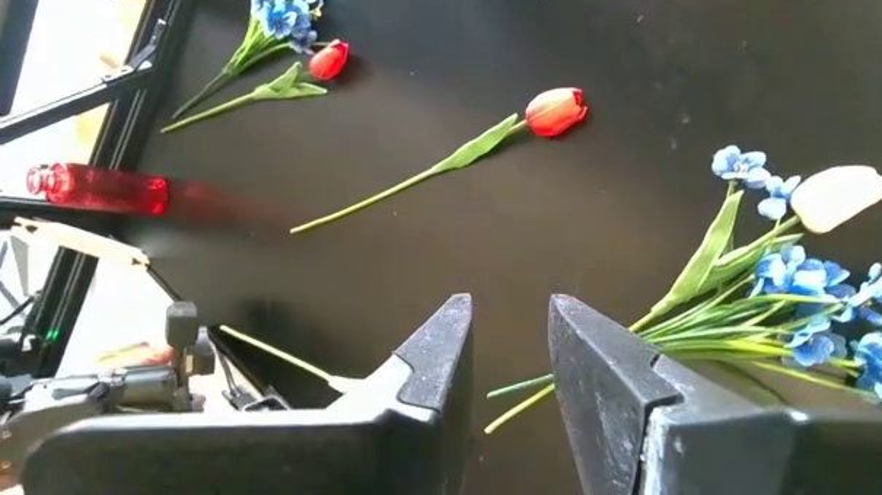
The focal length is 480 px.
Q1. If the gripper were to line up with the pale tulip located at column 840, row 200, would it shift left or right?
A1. right

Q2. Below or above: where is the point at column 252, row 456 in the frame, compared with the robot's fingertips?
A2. below

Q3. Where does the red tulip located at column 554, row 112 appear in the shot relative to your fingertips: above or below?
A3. above

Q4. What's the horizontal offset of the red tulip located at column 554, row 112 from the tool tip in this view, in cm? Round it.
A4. 5 to the right

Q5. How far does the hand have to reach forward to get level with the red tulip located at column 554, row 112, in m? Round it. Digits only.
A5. 0.29

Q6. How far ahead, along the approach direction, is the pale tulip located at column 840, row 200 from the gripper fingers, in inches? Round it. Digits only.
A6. 8

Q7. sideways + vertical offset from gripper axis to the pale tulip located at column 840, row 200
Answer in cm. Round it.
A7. 22 to the right; 3 down

